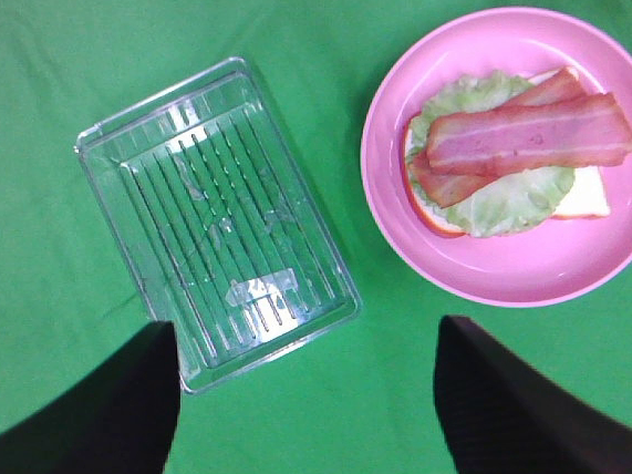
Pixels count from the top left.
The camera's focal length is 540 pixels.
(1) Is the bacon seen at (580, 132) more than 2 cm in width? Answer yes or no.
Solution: Yes
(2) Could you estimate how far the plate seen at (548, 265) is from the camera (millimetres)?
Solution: It's roughly 399 mm from the lens.
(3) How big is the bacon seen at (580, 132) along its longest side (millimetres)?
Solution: Roughly 137 mm at its longest.
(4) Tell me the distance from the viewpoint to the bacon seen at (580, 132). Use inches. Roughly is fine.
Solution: That's 15 in.
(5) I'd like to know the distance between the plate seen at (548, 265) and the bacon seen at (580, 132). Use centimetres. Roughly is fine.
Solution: Roughly 10 cm in a straight line.
